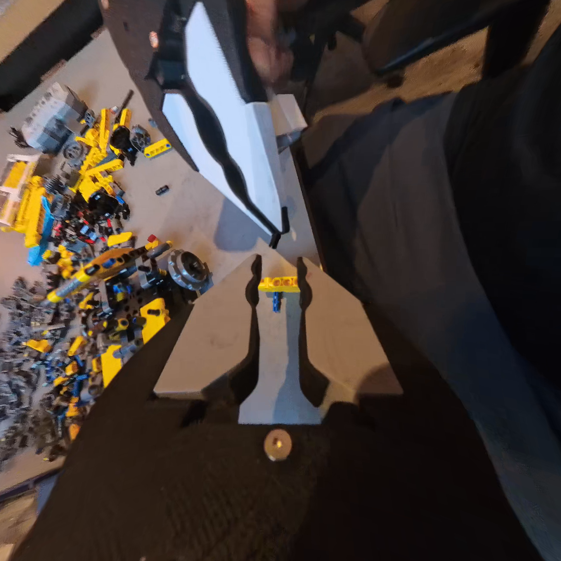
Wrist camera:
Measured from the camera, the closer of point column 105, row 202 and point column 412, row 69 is point column 105, row 202.
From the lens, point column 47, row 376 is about 274 mm away.
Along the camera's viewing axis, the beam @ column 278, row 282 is 178 mm out.
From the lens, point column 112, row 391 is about 64 mm away.
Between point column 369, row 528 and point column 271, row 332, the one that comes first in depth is point column 369, row 528.
